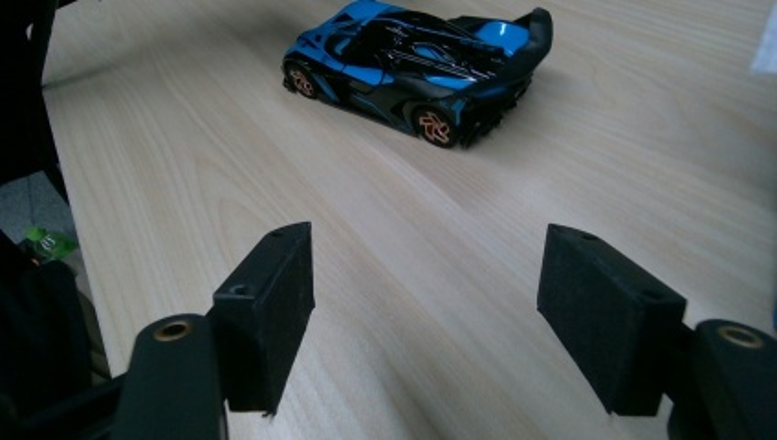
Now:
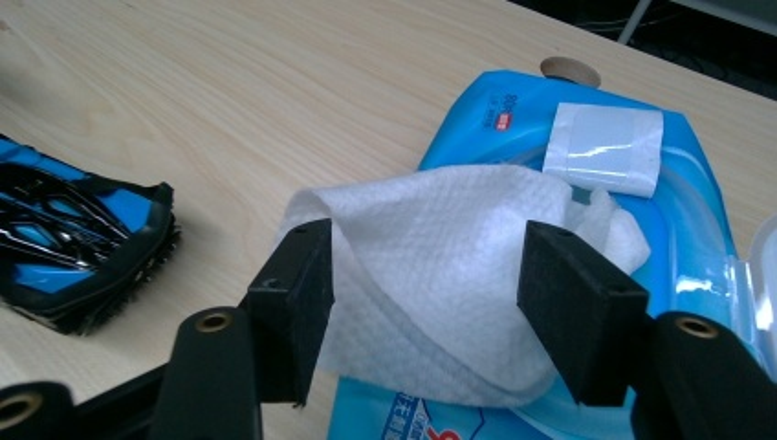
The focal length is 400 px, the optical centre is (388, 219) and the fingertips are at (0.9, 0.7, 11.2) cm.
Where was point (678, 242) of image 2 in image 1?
out of view
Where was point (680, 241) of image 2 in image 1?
out of view
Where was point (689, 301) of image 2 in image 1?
out of view
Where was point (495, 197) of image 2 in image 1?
out of view
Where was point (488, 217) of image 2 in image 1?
out of view
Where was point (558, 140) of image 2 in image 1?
out of view
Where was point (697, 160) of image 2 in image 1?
out of view
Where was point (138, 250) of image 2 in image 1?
[528, 59]
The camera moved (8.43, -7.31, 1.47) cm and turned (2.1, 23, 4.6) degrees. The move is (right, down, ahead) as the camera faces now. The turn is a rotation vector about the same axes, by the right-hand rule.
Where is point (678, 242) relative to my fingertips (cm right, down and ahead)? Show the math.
Match in image 1: out of view, so can't triangulate
Depth by eye ≈ 13.9 cm
Right of the camera = (x - centre x) × depth / focal length = (678 - 388) × 13.9 / 400 = 10.1 cm
Down from the camera = (y - centre y) × depth / focal length = (242 - 219) × 13.9 / 400 = 0.8 cm
From the fingertips = (right, down, depth) - fingertips = (10.1, 0.8, 13.9) - (0.9, 0.7, 11.2) = (9.2, 0.1, 2.7) cm
Between the fingers? no
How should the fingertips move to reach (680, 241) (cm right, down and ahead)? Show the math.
Match in image 1: out of view, so can't triangulate
Depth by eye ≈ 13.9 cm
Right of the camera ≈ 10.3 cm
Down from the camera ≈ 0.7 cm
From the fingertips = (right, down, depth) - fingertips = (10.3, 0.7, 13.9) - (0.9, 0.7, 11.2) = (9.4, 0.0, 2.7) cm
Between the fingers? no
